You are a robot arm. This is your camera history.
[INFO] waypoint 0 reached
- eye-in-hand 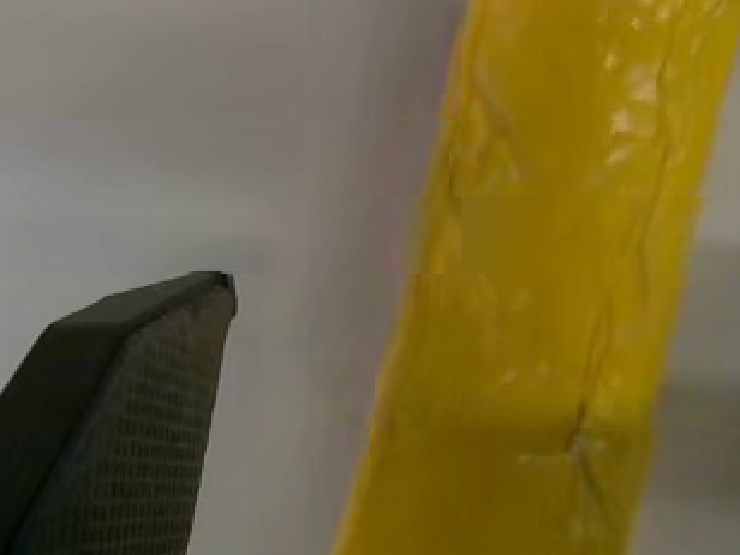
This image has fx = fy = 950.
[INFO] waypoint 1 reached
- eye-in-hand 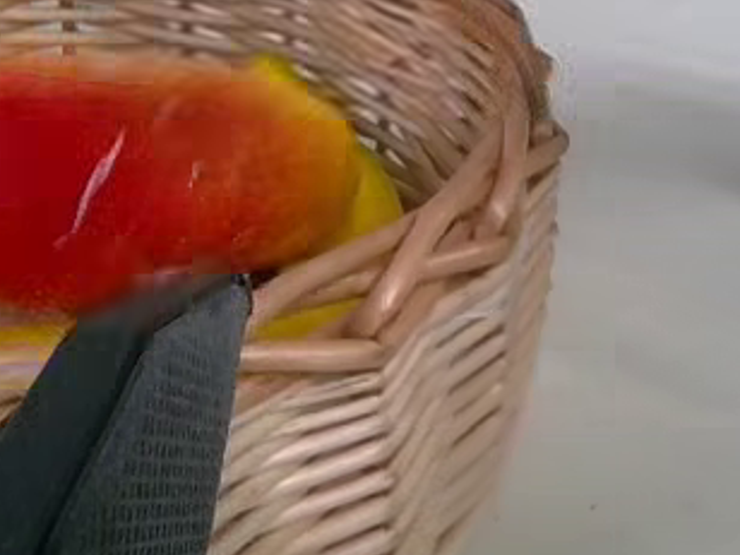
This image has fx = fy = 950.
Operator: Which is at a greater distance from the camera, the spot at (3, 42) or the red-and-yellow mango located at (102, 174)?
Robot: Farther: the spot at (3, 42)
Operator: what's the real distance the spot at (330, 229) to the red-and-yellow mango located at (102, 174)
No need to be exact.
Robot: roughly 2 inches
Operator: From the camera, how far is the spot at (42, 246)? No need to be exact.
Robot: It's roughly 7 inches from the lens.
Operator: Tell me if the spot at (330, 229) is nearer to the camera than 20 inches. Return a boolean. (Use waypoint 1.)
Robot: true
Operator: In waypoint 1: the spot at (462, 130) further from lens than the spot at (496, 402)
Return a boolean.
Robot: true
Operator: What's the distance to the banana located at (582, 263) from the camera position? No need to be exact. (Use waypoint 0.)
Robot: Around 4 inches.
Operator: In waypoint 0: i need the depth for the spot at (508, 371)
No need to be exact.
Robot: That's 4 inches.
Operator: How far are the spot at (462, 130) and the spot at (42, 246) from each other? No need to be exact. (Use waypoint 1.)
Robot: They're about 4 inches apart.
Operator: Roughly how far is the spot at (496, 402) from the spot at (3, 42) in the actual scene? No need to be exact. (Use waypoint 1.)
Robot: Around 7 inches.
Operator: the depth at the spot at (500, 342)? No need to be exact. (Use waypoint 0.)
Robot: About 4 inches from the camera.
